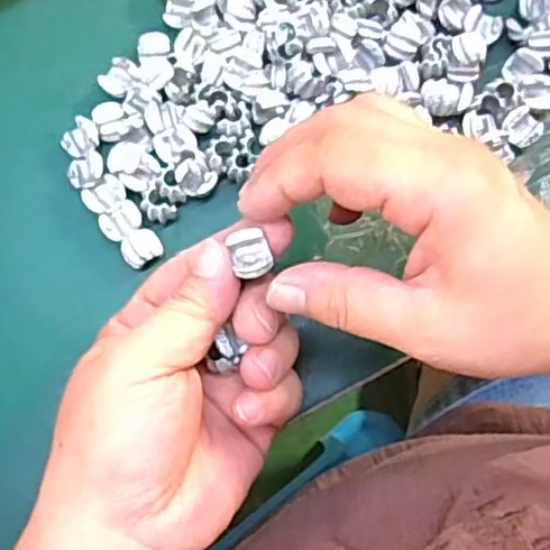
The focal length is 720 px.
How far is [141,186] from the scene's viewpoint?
30.7cm

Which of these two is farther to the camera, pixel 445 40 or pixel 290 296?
pixel 445 40

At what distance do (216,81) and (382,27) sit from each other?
3.00 inches

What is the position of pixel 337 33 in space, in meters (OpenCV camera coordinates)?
(0.027, -0.106, 0.316)

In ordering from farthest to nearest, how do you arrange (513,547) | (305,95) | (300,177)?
(305,95), (300,177), (513,547)

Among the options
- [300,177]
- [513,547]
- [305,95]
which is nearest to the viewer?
[513,547]

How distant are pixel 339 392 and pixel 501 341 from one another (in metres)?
0.099

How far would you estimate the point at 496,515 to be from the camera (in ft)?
0.707

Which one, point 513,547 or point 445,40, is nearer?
point 513,547

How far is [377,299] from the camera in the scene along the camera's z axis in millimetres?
223

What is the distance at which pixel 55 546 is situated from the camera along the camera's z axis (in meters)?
0.221

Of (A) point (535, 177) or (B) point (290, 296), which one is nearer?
(B) point (290, 296)

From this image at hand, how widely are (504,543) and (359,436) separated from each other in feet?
2.527

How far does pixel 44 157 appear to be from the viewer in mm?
320

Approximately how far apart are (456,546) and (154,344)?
11.1 centimetres

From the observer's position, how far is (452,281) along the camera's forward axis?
0.693 ft

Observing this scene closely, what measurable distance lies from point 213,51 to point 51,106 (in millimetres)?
77

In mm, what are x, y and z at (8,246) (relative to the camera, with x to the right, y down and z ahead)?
(-116, -12, 314)

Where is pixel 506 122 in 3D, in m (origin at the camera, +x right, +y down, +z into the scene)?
(0.100, -0.066, 0.311)

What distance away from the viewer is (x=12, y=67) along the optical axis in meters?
0.330

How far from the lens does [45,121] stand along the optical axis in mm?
324

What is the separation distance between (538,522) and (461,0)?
23.0 centimetres

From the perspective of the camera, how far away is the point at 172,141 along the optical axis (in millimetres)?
311
